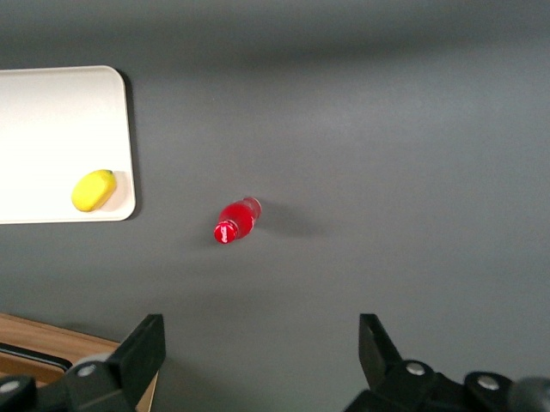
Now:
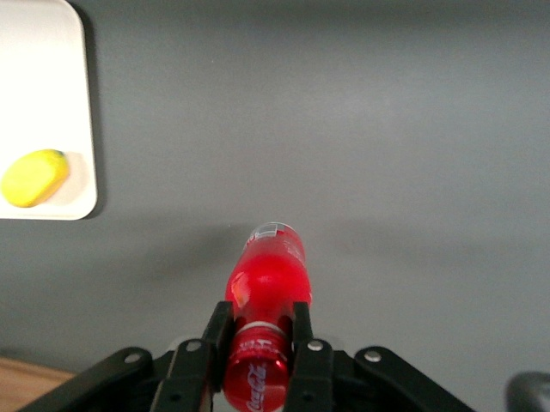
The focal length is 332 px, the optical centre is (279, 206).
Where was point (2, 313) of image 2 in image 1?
[70, 294]
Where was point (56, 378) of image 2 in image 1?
[108, 345]
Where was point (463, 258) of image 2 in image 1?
[424, 236]
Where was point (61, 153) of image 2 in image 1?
[110, 172]
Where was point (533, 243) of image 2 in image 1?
[482, 221]
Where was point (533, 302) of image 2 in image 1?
[491, 272]
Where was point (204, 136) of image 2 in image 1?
[210, 153]
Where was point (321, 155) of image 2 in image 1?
[298, 161]
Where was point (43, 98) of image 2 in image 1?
[98, 134]
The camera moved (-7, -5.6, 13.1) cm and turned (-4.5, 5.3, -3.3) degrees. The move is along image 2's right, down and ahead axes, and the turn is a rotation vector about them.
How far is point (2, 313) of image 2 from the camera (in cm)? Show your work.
Match in image 1: (70, 294)
Lens distortion: small
Without the rotation = (70, 294) rotated by (4.5, -5.3, 3.3) degrees = (24, 258)
Parallax in y = 258 - 313 = -55 px
Pixels from centre = 258 - 206 = 52 px
Depth = (focal length · move down - pixels from centre · move ahead) / parallax = (332 · (-5.6) - 52 · 13.1) / (-55) = (-1859.2 - 681.2) / (-55) = -2540.4 / (-55) = 46.2 cm
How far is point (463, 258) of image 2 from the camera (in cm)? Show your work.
Match in image 1: (424, 236)
Lens distortion: small
Without the rotation = (424, 236) rotated by (4.5, -5.3, 3.3) degrees = (387, 216)
Parallax in x = 387 - 463 = -76 px
Pixels from centre = 387 - 279 = 108 px
Depth = (focal length · move right - pixels from centre · move ahead) / parallax = (332 · (-7) - 108 · 13.1) / (-76) = (-2324 - 1414.8) / (-76) = -3738.8 / (-76) = 49.2 cm
